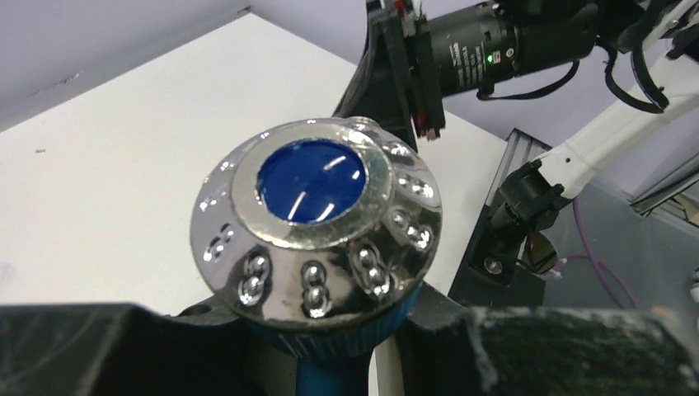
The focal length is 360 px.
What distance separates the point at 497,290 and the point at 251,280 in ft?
1.798

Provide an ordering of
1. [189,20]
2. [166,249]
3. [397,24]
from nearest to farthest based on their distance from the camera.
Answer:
[397,24], [166,249], [189,20]

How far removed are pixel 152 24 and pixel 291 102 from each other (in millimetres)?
323

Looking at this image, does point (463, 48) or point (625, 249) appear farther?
point (625, 249)

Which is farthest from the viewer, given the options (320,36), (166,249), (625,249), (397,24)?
(320,36)

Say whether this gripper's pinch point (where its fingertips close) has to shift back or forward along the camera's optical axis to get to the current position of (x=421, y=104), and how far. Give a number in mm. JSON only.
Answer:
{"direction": "forward", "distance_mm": 97}

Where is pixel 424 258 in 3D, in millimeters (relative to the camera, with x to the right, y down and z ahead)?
(12, 10, 63)

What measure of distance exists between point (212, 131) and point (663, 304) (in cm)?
82.3

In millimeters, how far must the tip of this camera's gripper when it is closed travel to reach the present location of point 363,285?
90

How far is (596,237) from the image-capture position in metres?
0.659

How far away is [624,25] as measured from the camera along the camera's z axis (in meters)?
0.228

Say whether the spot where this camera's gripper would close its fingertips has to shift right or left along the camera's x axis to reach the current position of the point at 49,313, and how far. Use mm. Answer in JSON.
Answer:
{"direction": "left", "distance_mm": 24}

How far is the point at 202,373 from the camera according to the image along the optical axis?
38 mm

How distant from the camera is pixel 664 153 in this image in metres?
0.664

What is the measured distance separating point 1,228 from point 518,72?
60.4cm

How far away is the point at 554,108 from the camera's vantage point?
0.723 m

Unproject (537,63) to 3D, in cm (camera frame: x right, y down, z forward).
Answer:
(12.2, -9.2, 23.6)

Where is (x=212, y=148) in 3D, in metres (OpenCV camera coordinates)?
(-0.237, -0.089, 0.593)

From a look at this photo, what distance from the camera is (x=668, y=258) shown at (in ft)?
2.183

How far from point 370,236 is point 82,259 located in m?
0.515

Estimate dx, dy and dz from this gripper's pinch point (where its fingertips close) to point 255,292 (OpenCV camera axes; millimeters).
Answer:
(-12, -1, -89)

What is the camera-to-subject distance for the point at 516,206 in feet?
1.697

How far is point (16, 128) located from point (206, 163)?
28.4 cm

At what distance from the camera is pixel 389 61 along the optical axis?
22.9 centimetres

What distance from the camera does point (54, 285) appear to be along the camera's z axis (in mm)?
416

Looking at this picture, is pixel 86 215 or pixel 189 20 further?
pixel 189 20

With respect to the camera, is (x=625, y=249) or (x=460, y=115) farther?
(x=460, y=115)
